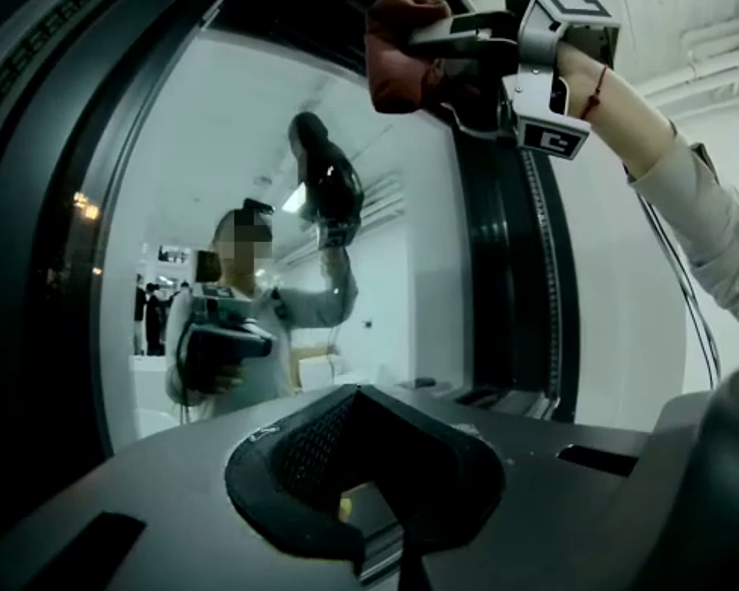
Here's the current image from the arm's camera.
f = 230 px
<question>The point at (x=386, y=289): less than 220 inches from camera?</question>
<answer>yep</answer>
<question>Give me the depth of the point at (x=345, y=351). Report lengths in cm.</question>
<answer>357.9 centimetres</answer>
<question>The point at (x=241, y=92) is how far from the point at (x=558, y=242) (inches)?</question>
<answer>85.5 inches</answer>
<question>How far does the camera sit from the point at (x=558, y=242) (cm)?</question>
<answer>40.0 centimetres</answer>
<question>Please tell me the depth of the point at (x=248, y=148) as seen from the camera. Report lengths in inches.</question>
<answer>72.8 inches</answer>
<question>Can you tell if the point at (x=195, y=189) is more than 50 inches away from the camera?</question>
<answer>yep</answer>
